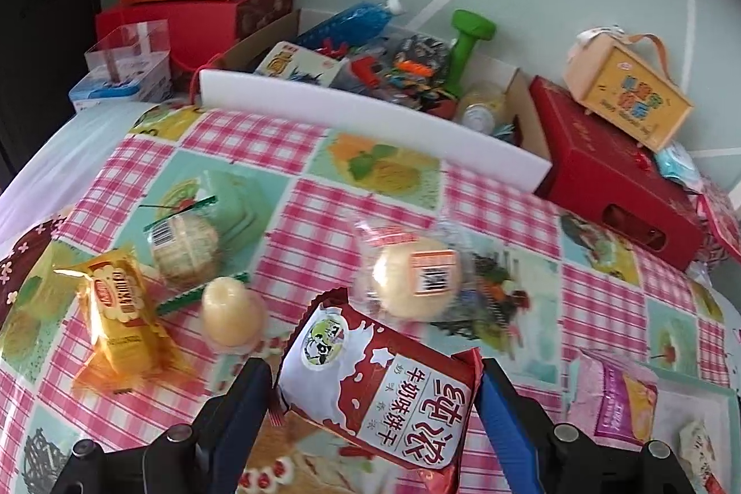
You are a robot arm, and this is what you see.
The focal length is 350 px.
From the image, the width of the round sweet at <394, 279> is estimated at 5.6 cm.
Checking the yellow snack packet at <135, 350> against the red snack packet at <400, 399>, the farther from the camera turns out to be the yellow snack packet.
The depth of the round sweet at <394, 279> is 21.5 cm.
